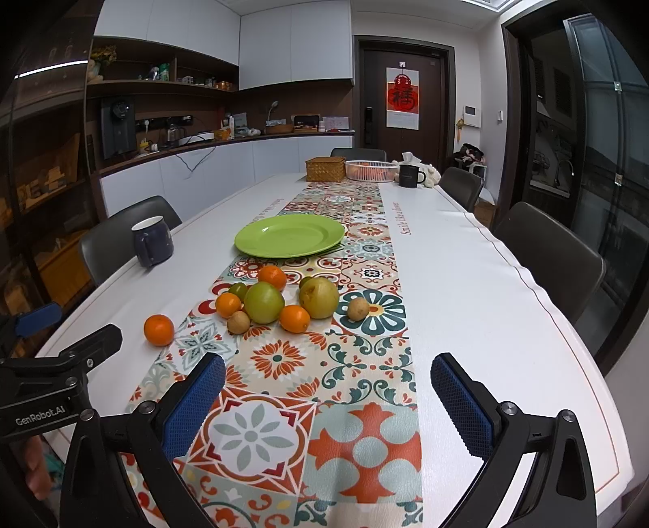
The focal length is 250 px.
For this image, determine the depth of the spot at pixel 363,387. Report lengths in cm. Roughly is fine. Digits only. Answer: 22
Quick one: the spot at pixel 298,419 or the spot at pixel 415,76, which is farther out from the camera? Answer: spot at pixel 415,76
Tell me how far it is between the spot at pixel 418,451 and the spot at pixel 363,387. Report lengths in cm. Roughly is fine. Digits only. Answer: 8
